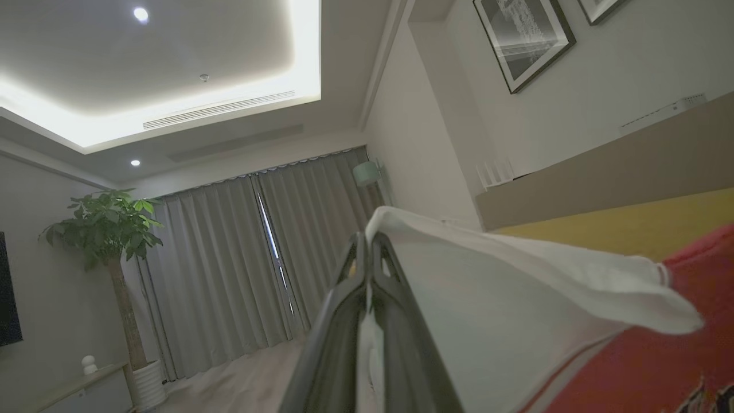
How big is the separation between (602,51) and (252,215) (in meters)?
3.33

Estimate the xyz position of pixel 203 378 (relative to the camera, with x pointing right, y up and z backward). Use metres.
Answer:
(-1.613, -1.594, -2.703)

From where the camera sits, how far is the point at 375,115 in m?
3.02

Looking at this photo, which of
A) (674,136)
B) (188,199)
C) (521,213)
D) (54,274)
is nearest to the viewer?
(674,136)

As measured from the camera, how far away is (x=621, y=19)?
3.133ft

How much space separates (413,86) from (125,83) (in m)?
2.23

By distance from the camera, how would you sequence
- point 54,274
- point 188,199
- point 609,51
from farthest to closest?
point 188,199 → point 54,274 → point 609,51

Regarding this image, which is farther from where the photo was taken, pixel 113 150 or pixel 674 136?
pixel 113 150

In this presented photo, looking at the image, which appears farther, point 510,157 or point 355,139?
point 355,139

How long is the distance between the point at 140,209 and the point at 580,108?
11.183 ft

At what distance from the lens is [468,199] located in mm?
1783

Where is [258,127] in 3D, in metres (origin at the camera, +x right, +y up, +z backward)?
(-1.167, 0.989, -3.016)

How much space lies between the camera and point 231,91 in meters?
2.59

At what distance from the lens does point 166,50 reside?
6.438 ft

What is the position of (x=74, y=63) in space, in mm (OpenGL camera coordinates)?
(-2005, 1063, -1788)

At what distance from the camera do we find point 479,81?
69.29 inches

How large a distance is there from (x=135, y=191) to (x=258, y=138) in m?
1.55

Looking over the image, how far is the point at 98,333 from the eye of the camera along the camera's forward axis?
7.441 feet

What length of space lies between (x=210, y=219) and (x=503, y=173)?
3.13 meters

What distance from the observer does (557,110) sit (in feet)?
4.32

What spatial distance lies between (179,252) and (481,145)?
130.84 inches

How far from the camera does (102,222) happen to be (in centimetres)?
223.2
